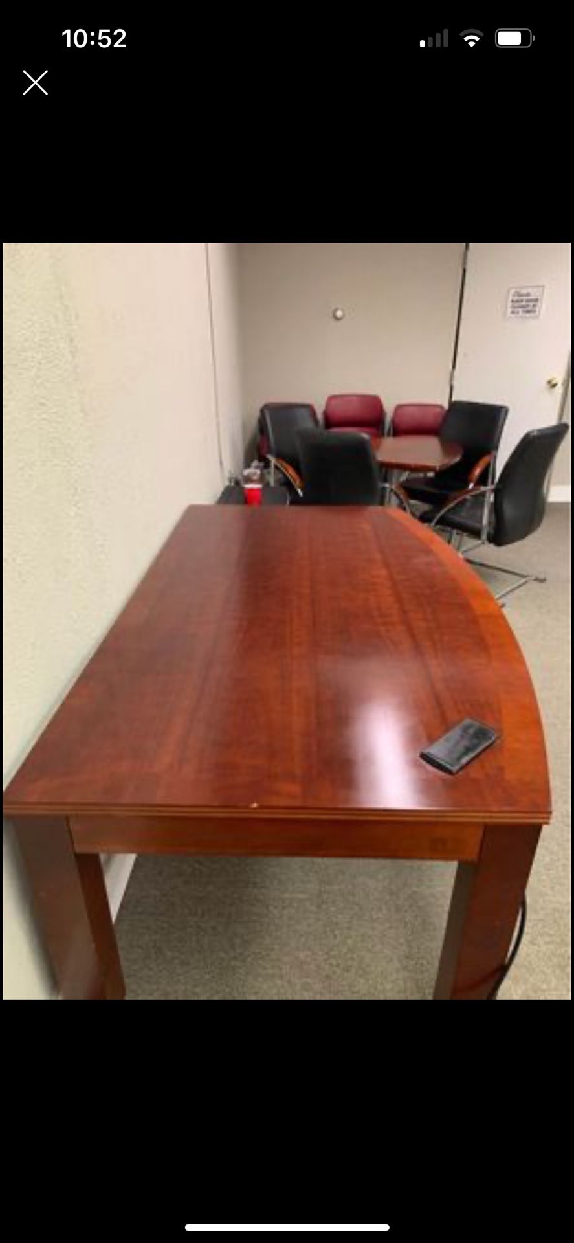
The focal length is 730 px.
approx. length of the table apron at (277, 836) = 0.62 meters
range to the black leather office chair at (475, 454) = 4.39 meters
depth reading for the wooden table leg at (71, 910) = 1.24 meters
